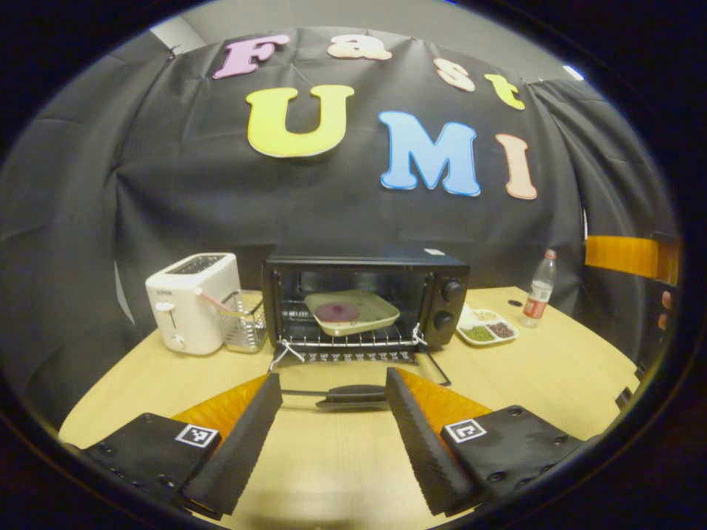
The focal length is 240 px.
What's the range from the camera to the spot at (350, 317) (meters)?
0.380
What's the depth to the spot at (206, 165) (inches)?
20.7
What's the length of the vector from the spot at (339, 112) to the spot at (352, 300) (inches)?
23.4
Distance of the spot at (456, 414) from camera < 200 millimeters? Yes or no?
Yes
